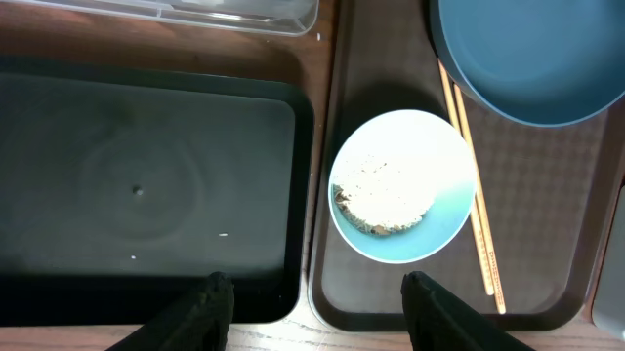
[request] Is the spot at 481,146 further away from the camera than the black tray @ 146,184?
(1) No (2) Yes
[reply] (2) Yes
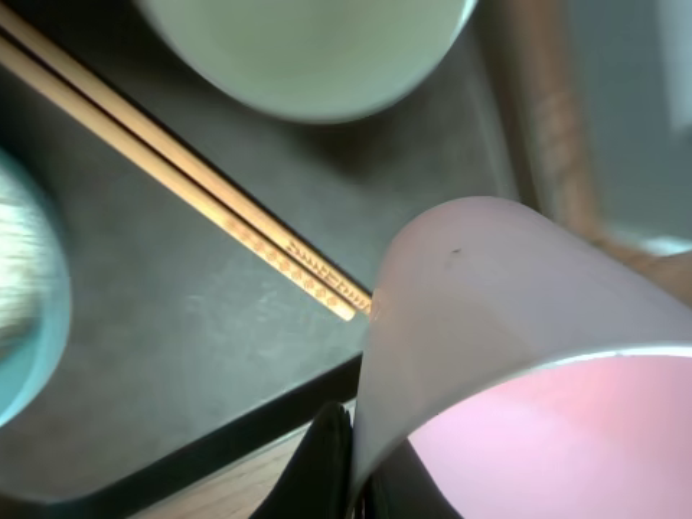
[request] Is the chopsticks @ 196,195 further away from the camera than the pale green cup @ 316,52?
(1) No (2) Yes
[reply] (2) Yes
